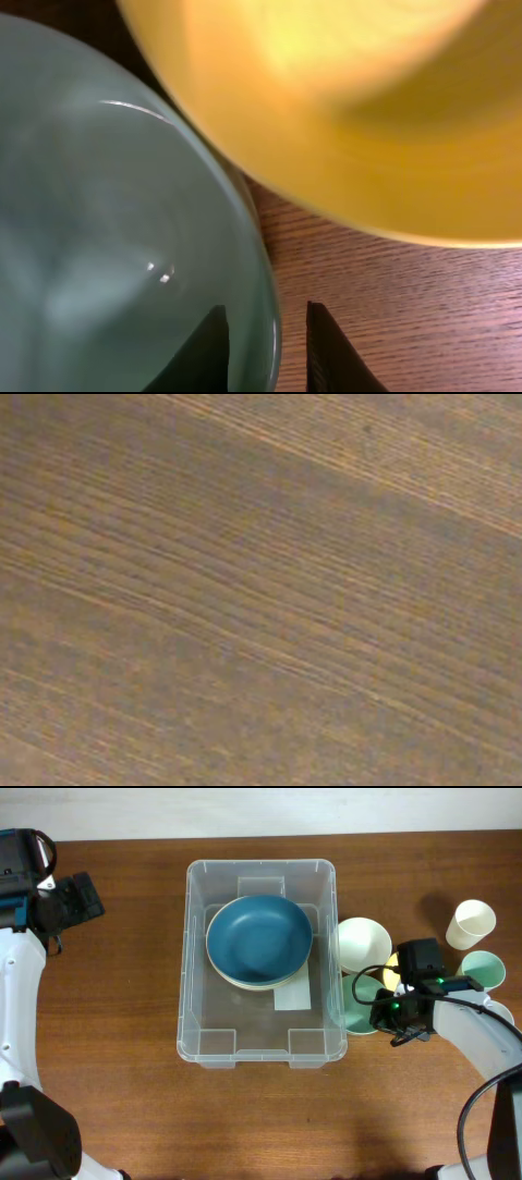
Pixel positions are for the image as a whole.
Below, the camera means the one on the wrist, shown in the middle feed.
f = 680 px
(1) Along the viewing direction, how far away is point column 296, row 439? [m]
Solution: Roughly 0.340 m.
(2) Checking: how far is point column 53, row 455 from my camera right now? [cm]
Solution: Roughly 33.2 cm.
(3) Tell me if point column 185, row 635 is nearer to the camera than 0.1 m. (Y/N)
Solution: N.
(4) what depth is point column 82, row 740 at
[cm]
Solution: Roughly 30.0 cm.
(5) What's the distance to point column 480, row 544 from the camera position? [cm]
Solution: Roughly 33.1 cm.
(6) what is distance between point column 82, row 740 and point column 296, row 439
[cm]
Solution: Roughly 17.6 cm.
